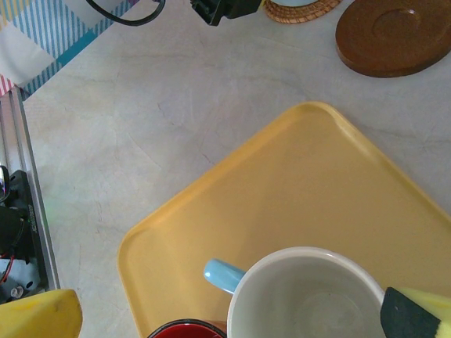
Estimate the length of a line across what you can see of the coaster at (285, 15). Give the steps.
Actual size ≈ 7.8 cm
Edge pixels: (265, 11), (330, 11)
Size in pixels = 330 − 265 = 65 px
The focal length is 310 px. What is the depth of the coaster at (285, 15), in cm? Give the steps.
Distance from the camera = focal length × actual size / size in pixels = 310 × 7.8 / 65 = 37.2 cm
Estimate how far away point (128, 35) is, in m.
0.483
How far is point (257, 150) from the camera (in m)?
0.313
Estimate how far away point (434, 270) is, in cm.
22.1
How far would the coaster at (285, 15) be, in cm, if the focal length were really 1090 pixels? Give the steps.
Distance from the camera = focal length × actual size / size in pixels = 1090 × 7.8 / 65 = 130.8 cm
